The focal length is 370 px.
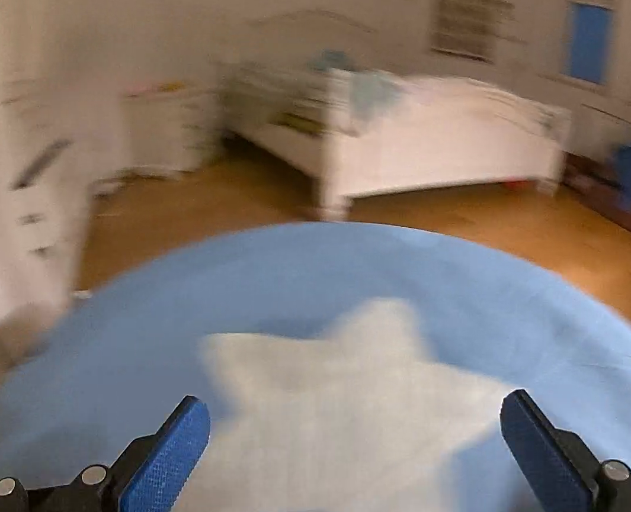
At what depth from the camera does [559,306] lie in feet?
0.93

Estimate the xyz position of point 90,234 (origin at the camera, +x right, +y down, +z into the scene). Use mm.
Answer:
(-1257, -155, 1763)

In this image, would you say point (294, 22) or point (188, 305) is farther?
point (294, 22)

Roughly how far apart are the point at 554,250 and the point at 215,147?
7.967 feet

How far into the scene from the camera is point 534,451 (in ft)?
0.23

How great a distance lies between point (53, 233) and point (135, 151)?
1.68 m

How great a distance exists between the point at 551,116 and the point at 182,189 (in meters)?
2.58

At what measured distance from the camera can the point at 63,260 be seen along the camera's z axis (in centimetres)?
116.9

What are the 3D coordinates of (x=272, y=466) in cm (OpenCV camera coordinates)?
(-2.6, 11.4, 17.5)

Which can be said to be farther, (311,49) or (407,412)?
(311,49)

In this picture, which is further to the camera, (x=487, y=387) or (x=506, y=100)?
(x=506, y=100)

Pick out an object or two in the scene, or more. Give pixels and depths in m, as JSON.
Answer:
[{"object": "white star", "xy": [356, 411], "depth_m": 0.209}, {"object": "light blue cloth", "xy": [268, 292], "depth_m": 0.304}, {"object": "white bed", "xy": [422, 149], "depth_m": 1.692}]

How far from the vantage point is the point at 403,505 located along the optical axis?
15.3 centimetres

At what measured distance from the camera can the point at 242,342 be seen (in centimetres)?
25.7

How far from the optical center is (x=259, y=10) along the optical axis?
9.159ft

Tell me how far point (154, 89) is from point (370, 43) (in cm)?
231.5

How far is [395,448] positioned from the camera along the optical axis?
0.604 ft

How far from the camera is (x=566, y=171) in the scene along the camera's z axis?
106.27 inches
